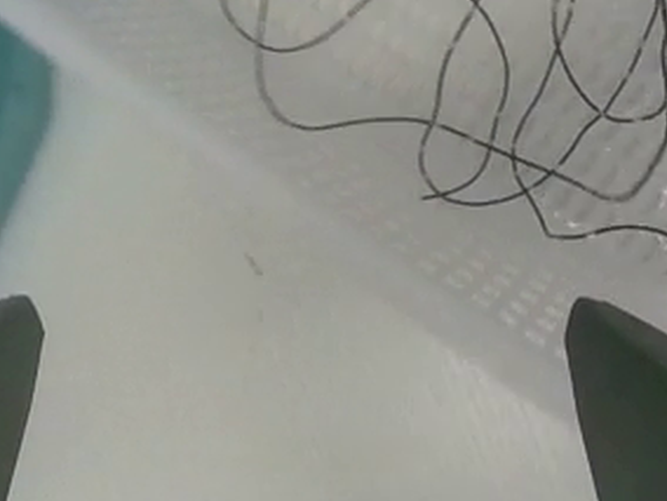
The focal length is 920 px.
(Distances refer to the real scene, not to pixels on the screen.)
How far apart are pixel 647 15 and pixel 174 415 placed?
0.274 meters

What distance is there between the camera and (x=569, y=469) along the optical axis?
38.1 cm

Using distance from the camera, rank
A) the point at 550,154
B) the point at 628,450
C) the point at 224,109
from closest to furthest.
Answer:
the point at 628,450
the point at 224,109
the point at 550,154

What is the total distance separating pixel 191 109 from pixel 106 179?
0.138 metres

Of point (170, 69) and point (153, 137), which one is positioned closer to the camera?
point (170, 69)

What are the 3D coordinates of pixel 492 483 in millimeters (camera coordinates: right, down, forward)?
(67, 98, 392)

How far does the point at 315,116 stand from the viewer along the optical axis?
1.336ft

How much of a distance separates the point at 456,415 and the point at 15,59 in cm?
24.0

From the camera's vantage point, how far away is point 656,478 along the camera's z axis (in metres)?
0.114

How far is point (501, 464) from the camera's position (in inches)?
15.37

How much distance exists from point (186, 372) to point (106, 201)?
9.3 centimetres

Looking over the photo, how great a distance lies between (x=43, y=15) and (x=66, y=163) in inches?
5.13

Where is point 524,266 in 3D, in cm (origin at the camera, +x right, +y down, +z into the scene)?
(7.4, 0.6, 35.7)

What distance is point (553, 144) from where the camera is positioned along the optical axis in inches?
14.76

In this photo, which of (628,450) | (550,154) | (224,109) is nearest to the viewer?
(628,450)

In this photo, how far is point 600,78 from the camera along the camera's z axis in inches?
14.51

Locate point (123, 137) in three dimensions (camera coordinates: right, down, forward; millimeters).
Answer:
(-103, -55, 442)

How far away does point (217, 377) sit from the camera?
1.411 ft

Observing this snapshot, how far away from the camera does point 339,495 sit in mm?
413

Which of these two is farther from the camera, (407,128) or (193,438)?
(193,438)

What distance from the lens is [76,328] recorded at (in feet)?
1.488

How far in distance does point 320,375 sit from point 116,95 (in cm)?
16.0

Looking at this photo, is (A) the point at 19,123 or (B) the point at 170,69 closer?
(B) the point at 170,69
